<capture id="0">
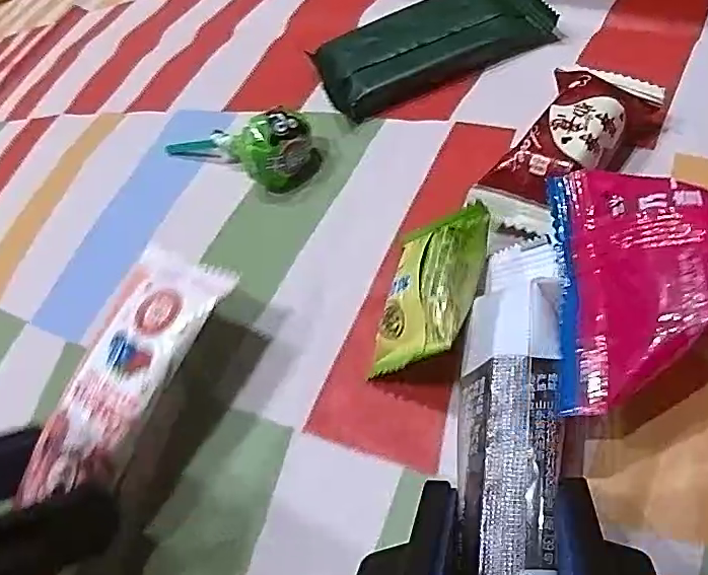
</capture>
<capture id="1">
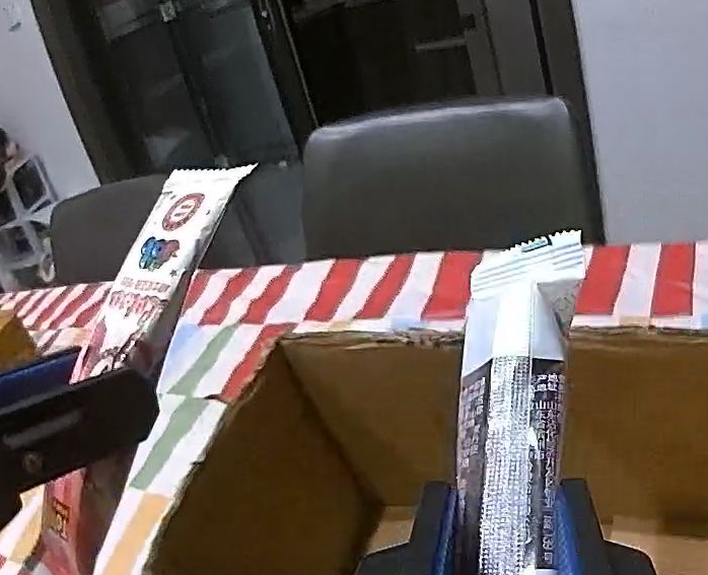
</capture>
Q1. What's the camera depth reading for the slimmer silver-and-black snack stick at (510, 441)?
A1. 0.114 metres

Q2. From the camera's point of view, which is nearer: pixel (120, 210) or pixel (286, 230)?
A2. Pixel (120, 210)

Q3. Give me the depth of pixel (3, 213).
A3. 1.988 metres

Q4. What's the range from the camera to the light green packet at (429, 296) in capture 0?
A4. 0.142 metres

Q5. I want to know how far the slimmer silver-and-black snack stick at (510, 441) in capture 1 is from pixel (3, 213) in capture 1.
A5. 2.305 metres

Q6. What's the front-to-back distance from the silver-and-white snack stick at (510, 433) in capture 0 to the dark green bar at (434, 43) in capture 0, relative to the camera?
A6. 0.102 metres

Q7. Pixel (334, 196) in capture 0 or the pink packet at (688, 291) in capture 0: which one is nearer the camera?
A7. The pink packet at (688, 291) in capture 0

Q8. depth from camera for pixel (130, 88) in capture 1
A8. 1.869 metres

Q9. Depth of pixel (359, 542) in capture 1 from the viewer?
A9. 0.363 metres

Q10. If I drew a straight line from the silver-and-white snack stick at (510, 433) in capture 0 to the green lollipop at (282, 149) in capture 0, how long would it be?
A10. 0.120 metres

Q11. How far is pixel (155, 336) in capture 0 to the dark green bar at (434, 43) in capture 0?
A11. 0.142 metres

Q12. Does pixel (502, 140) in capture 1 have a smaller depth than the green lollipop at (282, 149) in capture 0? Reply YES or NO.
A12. NO

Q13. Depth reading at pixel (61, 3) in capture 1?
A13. 1.712 metres

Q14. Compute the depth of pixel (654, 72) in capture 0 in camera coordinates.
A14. 0.185 metres

